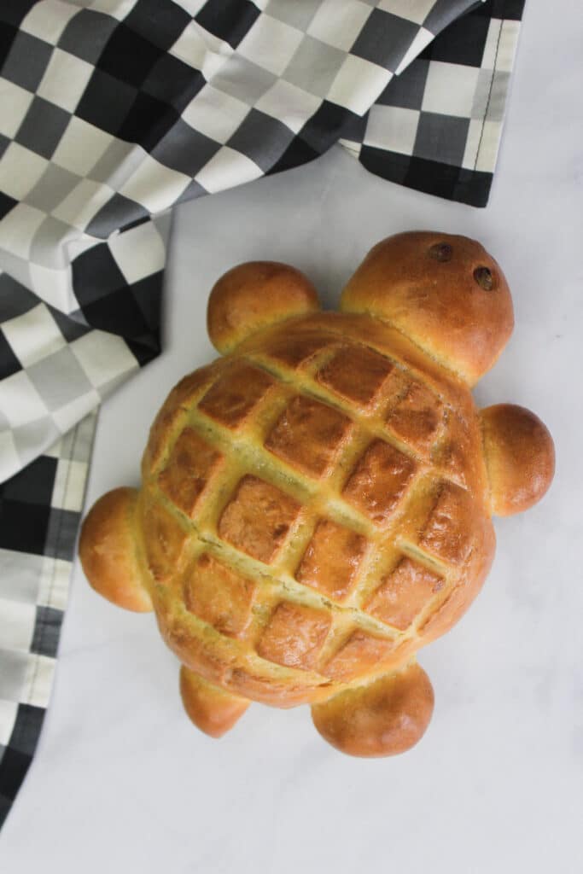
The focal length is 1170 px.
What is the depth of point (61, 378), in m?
0.69
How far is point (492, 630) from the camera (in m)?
0.68
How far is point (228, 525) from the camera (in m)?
0.57
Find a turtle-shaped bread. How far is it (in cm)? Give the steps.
Location: (324, 492)
Edges: (212, 732), (446, 235)
Size in pixels = √((446 - 212)² + (732 - 235)²) = 549 px
Real size ≈ 27.5 cm
Depth = focal length × real size / size in pixels = 1170 × 27.5 / 549 = 58.6 cm
